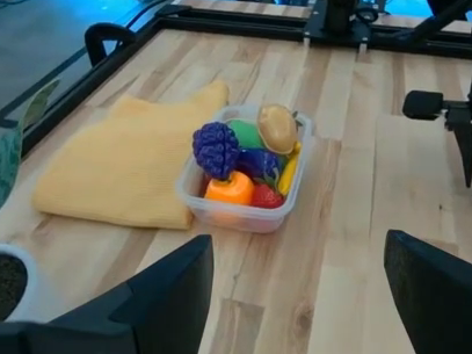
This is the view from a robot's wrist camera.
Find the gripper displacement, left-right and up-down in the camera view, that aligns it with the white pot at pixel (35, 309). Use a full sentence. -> The end effector points straight at the white pot after shifting 17.8 centimeters to the left and 12.5 centimeters down.
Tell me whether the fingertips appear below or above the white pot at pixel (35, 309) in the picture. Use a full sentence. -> In the picture, the fingertips are above the white pot at pixel (35, 309).
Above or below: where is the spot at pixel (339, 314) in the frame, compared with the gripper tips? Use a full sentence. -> In the frame, the spot at pixel (339, 314) is below the gripper tips.
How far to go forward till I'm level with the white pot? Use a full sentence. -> The fingertips would come level with the white pot after a forward move of 13.0 centimeters.
